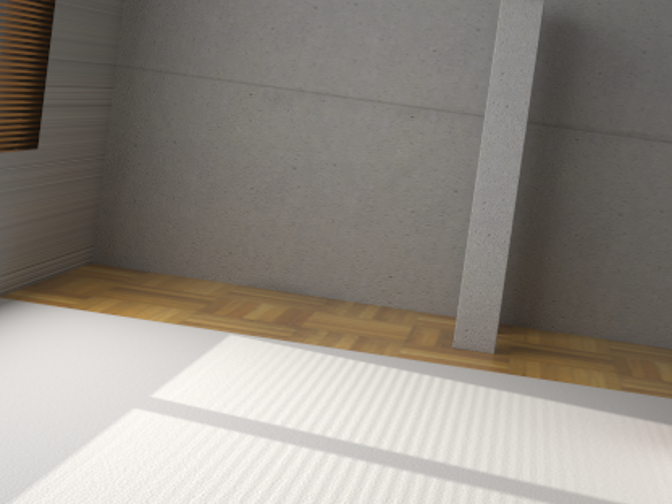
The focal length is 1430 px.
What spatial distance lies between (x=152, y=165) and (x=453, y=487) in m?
3.87

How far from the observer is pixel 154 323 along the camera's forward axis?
6.42 metres

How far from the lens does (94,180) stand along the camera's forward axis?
7.74 m

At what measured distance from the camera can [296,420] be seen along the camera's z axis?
196 inches

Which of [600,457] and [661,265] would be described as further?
[661,265]

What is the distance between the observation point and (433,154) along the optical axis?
7612 mm

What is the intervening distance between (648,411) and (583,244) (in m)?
1.81

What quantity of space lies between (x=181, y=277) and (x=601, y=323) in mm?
2284

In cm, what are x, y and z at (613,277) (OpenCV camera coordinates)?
(148, 13, 755)

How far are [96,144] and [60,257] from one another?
68cm

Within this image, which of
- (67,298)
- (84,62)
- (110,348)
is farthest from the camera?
(84,62)

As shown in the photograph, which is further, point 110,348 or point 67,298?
point 67,298

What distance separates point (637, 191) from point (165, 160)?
8.36ft

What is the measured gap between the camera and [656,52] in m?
7.39

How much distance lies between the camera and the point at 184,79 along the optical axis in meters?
7.76

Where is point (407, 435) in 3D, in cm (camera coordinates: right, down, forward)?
(25, 63, 497)

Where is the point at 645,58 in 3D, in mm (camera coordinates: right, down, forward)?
(1629, -1017, 7403)

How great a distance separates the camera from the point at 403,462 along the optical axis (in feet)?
15.1

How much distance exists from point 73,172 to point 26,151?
2.40ft

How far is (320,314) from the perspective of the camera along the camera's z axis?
723 centimetres

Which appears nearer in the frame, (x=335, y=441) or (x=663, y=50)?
(x=335, y=441)

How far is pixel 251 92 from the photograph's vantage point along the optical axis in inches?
304

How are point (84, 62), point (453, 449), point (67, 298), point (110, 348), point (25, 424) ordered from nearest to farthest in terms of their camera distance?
point (25, 424)
point (453, 449)
point (110, 348)
point (67, 298)
point (84, 62)
